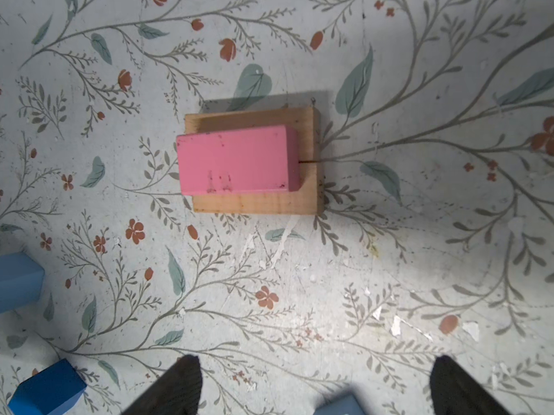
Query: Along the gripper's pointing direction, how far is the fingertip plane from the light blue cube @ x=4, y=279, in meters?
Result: About 0.100 meters.
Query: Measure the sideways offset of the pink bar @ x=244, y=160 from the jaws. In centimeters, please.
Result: It's 3.2 centimeters left.
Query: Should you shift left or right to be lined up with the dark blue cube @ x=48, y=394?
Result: The answer is left.
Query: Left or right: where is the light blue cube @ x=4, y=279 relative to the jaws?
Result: Left, as far as I can tell.
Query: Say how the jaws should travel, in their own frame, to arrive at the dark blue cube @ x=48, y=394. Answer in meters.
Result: Move 0.201 meters left, 0.122 meters down and 0.069 meters forward.
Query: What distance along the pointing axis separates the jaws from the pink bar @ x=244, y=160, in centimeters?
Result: 6.6 centimeters.
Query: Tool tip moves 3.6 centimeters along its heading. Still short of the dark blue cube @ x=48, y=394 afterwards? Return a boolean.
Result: true
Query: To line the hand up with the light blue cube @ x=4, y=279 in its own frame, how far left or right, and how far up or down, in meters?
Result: It's 0.227 meters left and 0.044 meters down.
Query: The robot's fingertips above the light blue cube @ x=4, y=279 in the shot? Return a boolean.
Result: False.
